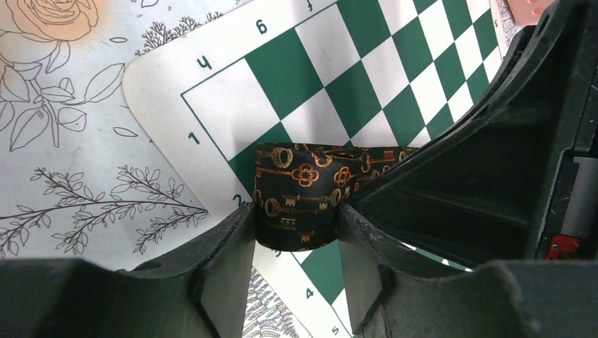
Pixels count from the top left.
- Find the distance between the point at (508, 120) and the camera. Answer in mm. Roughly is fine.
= 109
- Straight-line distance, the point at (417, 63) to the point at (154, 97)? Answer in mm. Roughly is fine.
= 188
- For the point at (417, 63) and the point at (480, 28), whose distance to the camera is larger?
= point at (480, 28)
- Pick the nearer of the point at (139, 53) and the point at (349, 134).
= point at (139, 53)
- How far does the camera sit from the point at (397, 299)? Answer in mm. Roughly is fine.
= 60
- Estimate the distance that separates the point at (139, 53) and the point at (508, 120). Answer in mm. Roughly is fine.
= 147
